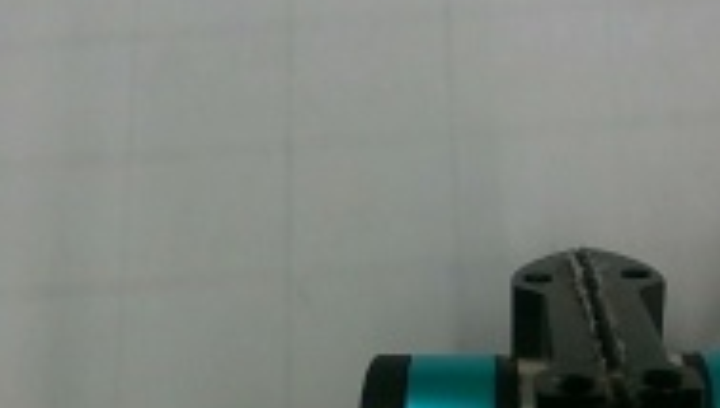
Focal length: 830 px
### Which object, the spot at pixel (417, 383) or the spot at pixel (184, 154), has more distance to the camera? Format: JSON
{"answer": "spot at pixel (184, 154)"}

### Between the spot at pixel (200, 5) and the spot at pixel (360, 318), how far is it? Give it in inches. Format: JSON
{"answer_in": 2.2}

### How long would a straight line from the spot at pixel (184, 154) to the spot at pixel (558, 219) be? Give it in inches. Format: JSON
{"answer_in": 2.2}

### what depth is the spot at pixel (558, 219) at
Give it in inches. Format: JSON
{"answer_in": 4.5}

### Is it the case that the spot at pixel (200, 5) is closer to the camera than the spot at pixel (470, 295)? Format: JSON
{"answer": false}

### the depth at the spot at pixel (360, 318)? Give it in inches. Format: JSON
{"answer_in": 4.5}

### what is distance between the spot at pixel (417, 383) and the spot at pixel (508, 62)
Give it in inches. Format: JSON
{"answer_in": 2.4}

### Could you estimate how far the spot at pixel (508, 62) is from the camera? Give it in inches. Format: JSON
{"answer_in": 4.9}

